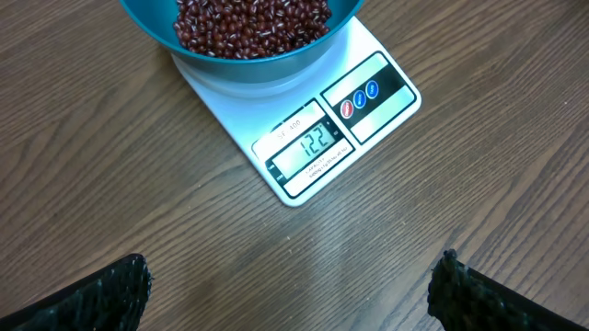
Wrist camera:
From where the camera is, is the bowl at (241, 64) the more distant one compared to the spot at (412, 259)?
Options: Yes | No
No
